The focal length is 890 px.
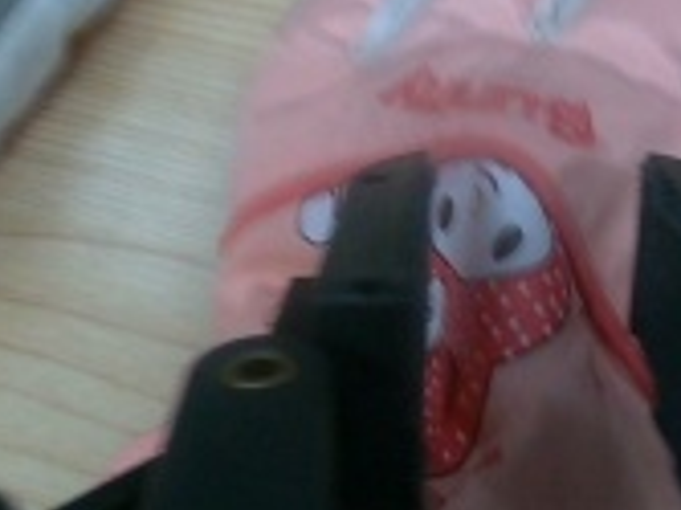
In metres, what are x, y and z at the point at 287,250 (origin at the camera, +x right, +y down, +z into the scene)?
(-0.007, -0.001, 0.122)

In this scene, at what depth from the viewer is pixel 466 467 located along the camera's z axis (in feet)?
0.312

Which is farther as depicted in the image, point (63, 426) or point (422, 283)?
point (63, 426)

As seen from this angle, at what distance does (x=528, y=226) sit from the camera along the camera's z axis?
0.348ft

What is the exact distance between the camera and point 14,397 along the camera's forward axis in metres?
0.161

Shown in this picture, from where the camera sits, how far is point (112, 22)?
191 mm

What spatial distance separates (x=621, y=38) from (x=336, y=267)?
0.285 ft

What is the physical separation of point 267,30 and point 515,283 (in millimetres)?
106

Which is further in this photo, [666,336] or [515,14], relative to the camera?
[515,14]

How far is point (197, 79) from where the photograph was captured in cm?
18.4

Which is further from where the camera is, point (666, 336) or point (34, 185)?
point (34, 185)

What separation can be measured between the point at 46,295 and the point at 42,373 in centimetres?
1.4

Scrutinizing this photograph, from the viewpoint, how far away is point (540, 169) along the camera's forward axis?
0.369 feet

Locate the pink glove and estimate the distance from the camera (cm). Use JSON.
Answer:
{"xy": [544, 214], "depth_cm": 10.7}

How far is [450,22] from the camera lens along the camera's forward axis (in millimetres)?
145

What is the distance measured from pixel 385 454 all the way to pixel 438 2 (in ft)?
0.308

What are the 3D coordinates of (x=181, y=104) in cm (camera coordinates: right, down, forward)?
(-3.1, -3.1, 18.2)

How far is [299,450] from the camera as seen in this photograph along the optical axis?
62 millimetres
